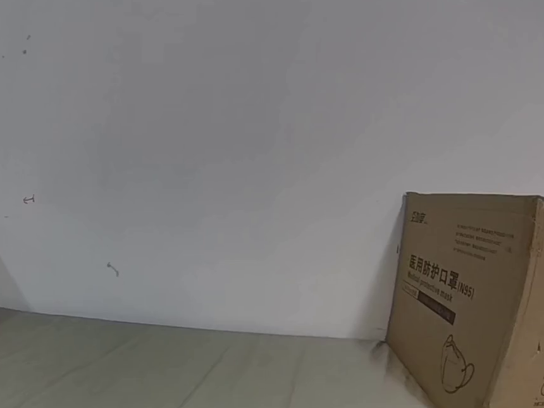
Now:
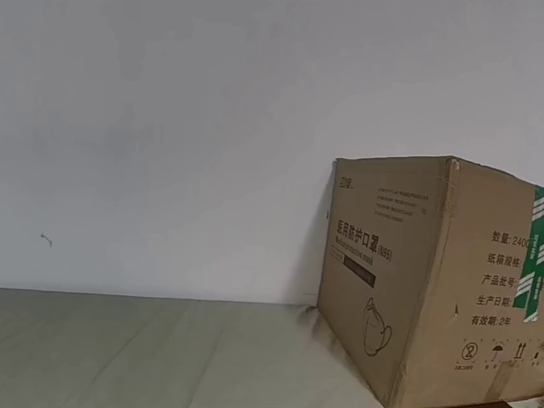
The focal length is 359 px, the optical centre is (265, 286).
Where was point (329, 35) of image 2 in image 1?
[395, 67]
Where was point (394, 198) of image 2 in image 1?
[475, 235]
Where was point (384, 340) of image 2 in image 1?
[466, 377]
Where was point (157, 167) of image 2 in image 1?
[229, 200]
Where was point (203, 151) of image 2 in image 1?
[275, 184]
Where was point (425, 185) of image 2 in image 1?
[509, 223]
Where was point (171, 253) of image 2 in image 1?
[241, 286]
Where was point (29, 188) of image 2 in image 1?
[95, 217]
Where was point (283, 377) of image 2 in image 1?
out of view
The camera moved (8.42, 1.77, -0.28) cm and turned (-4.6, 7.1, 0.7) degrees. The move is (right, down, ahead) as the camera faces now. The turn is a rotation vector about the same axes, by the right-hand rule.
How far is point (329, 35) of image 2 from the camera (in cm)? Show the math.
In image 1: (395, 67)
Lens distortion: too large to triangulate
Estimated depth ≈ 95.1 cm
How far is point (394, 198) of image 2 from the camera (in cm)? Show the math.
In image 1: (475, 235)
Lens distortion: too large to triangulate
Estimated depth ≈ 72.1 cm
